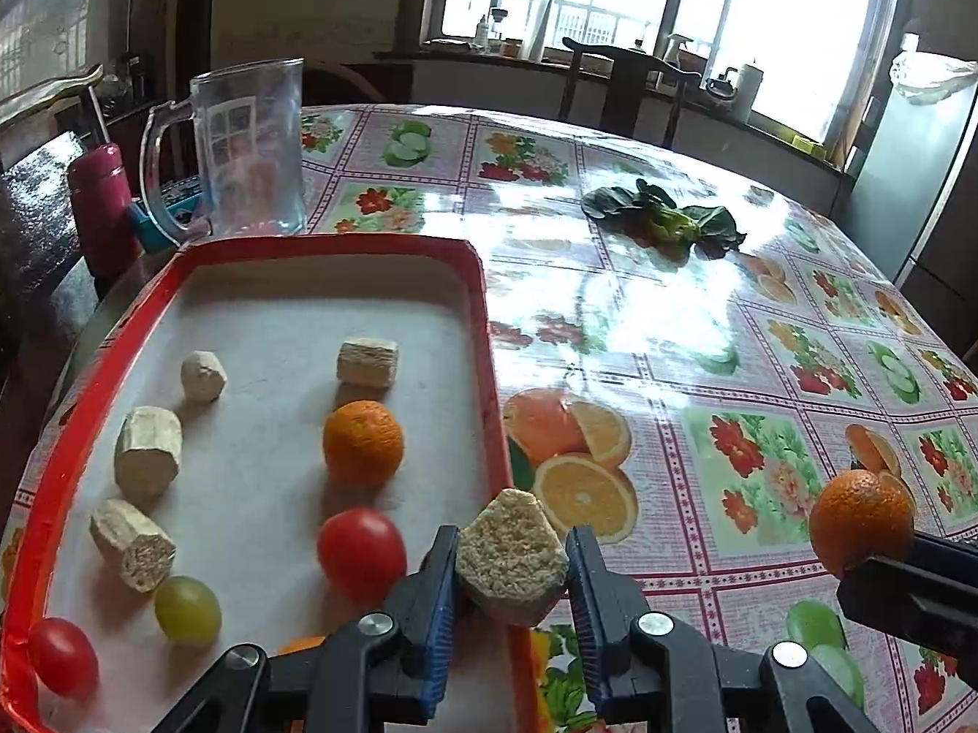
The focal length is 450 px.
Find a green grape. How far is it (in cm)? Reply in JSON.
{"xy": [187, 609], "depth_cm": 11.0}
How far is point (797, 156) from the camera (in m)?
1.272
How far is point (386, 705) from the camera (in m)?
0.065
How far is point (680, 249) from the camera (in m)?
0.393
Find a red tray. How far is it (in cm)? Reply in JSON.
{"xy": [490, 353], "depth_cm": 20.3}
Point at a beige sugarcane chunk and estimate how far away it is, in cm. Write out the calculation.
Location: (511, 565)
Edges: (475, 519), (556, 601)
Size in pixels = √((556 - 475)² + (601 - 519)²) = 115 px
Physical size ≈ 2.8 cm
Distance = focal length × physical size / size in pixels = 450 × 2.8 / 115 = 11.0 cm
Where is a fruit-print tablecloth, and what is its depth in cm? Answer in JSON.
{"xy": [756, 397], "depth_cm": 26.9}
